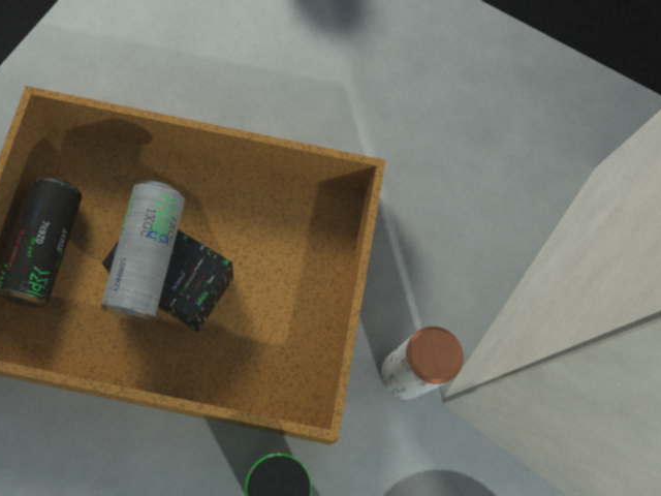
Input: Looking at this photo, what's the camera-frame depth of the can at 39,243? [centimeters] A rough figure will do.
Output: 70 centimeters.
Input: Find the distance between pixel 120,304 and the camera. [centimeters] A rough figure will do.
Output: 64 centimeters.
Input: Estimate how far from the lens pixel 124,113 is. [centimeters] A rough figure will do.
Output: 74 centimeters.
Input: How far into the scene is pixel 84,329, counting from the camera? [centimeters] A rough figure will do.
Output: 73 centimeters.
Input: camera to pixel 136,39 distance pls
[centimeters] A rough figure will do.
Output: 85 centimeters.
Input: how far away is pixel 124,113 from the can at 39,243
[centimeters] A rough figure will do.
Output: 17 centimeters.
